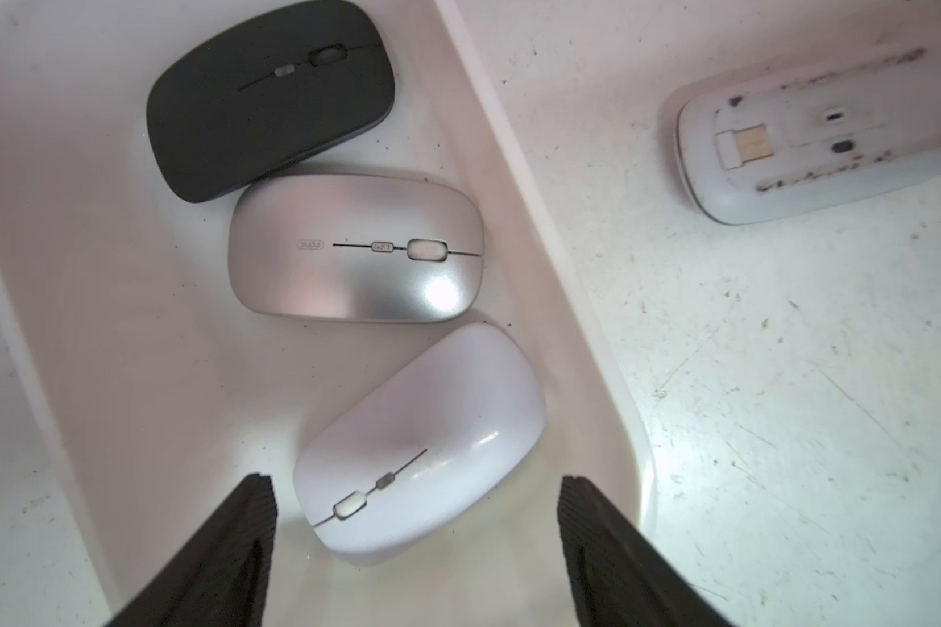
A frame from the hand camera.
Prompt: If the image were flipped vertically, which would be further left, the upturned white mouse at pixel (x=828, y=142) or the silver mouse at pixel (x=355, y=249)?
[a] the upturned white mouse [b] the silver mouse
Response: [b] the silver mouse

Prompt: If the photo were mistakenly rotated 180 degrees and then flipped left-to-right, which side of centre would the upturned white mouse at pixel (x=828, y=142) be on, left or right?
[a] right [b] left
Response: [a] right

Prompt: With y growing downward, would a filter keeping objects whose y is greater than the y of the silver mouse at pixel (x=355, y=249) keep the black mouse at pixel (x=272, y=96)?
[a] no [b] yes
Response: [a] no

